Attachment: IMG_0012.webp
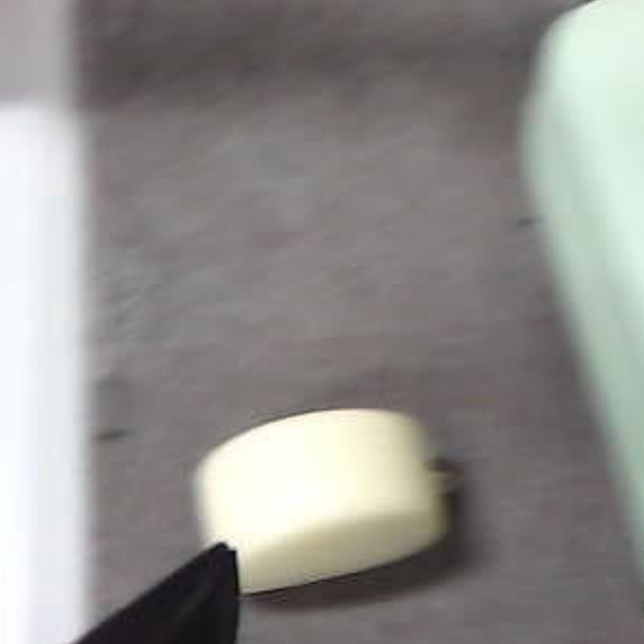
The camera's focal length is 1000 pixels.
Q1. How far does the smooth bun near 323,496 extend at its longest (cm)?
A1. 7.6

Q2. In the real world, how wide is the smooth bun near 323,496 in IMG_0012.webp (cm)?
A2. 4.6

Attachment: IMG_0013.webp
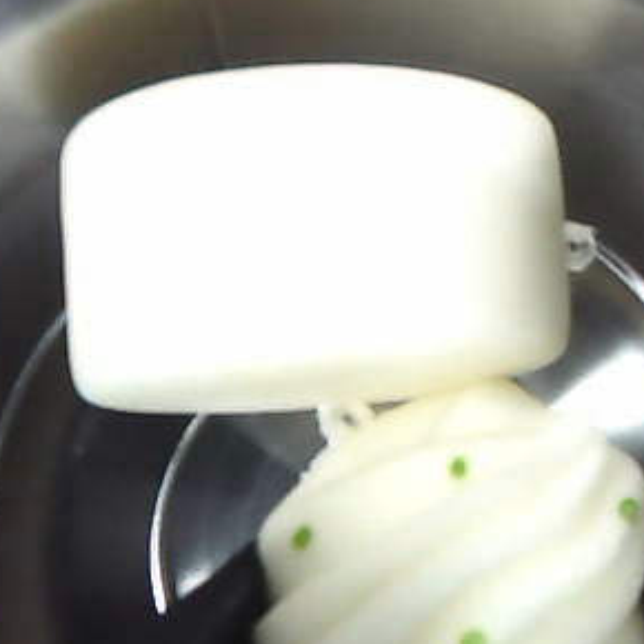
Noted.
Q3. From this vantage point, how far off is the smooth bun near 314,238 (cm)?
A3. 10.2

